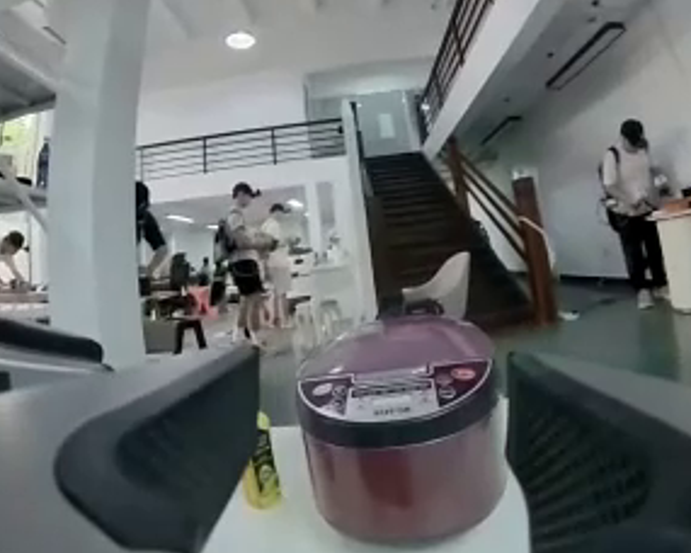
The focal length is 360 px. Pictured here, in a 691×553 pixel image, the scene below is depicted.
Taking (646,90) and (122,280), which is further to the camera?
(646,90)

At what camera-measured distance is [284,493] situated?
1.849 ft

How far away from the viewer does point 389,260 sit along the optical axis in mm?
3134

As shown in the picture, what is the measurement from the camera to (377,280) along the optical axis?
3.032 metres

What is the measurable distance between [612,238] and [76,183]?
4.195 meters

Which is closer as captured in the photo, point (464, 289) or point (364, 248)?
point (464, 289)

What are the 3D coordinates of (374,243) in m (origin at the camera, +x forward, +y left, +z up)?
(3.003, -0.238, 0.264)

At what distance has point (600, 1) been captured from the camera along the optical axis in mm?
1923

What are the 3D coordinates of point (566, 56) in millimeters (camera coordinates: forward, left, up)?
(2732, -2180, 2058)

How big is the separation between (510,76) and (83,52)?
3.623 m

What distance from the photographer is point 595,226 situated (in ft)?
11.184

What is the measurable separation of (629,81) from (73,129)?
3.893m

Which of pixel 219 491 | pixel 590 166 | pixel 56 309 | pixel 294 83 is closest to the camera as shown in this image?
pixel 219 491

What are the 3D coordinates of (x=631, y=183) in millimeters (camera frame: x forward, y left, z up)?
(2353, -2296, 630)

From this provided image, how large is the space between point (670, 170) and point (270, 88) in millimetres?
5792

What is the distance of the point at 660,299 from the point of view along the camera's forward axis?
2.504 metres

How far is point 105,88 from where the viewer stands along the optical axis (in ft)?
3.550

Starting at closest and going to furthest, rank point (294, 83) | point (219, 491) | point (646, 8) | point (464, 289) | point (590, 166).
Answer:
1. point (219, 491)
2. point (464, 289)
3. point (646, 8)
4. point (590, 166)
5. point (294, 83)

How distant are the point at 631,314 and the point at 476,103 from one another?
8.552 ft

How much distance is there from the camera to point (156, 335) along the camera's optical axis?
1419 millimetres

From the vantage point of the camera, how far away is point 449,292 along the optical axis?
1412 millimetres

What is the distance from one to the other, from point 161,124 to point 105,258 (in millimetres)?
5873

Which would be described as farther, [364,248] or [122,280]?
[364,248]
